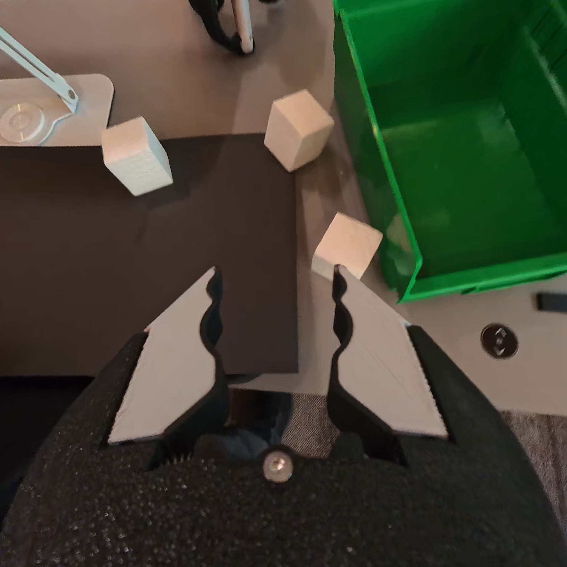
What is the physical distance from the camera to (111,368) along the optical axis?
7.5 cm

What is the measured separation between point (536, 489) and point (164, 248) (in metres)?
0.32

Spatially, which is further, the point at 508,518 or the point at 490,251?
the point at 490,251

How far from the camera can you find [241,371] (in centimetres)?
24.2

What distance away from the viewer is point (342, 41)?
261 millimetres

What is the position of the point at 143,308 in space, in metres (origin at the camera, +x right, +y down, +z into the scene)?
(-0.147, 0.027, 0.275)

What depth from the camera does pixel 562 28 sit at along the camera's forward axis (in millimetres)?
264

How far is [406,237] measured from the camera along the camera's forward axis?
0.20 m

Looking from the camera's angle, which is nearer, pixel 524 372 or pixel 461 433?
pixel 461 433

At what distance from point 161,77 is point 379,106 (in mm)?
297

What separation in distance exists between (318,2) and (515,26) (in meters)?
0.25

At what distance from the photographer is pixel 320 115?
0.29m

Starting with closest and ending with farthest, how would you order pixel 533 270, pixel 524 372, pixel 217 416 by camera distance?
pixel 217 416, pixel 533 270, pixel 524 372

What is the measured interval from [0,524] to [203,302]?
22.5 centimetres

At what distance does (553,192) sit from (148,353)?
40.0 cm

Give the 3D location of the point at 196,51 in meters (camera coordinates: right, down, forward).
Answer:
(-0.124, -0.324, 0.389)

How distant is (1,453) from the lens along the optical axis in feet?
0.60

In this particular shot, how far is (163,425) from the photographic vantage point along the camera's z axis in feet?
0.20

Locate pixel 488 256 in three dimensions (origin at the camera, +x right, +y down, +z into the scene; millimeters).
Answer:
(214, -27, 287)

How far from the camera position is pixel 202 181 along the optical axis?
0.32 metres

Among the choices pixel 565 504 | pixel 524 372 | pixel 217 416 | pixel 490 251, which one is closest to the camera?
pixel 217 416

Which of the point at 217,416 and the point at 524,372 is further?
the point at 524,372

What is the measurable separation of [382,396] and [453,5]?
412 millimetres
